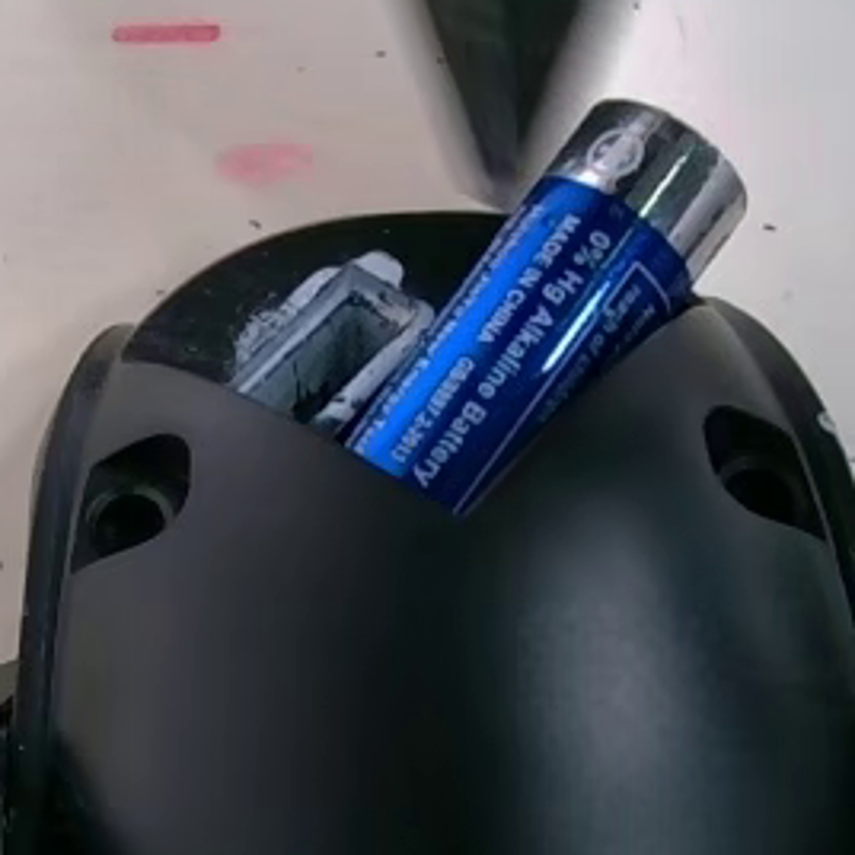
From the image, the width of the blue battery at (636, 208) is estimated at 12 mm.
Physically, the blue battery at (636, 208) is about 32 mm in length.
